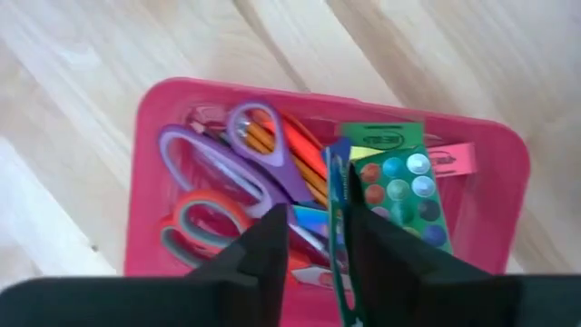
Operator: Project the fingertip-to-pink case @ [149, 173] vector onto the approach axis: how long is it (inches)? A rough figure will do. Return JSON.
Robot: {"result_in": 3}
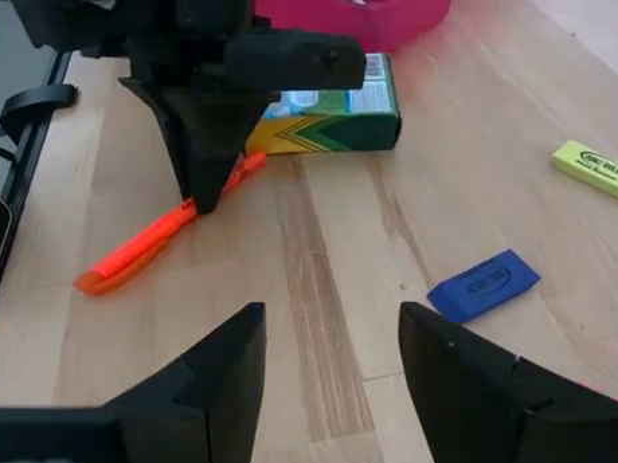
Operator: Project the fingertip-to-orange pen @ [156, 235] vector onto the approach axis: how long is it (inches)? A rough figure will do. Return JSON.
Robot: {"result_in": 5}
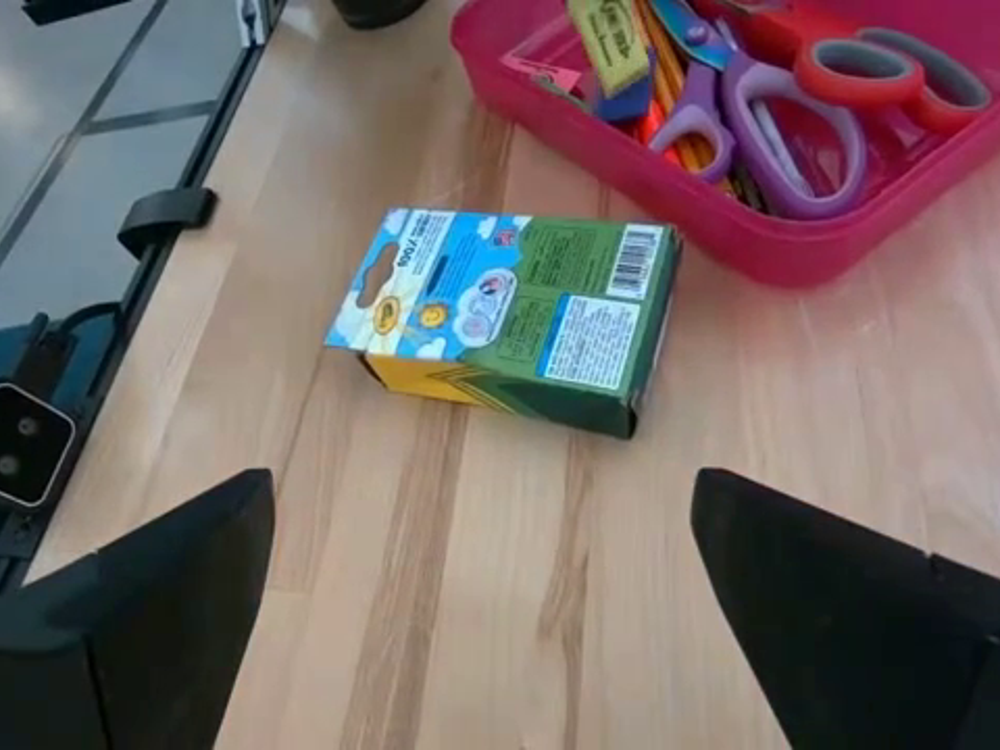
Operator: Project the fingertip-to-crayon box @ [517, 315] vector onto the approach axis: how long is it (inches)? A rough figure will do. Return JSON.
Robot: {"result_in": 5}
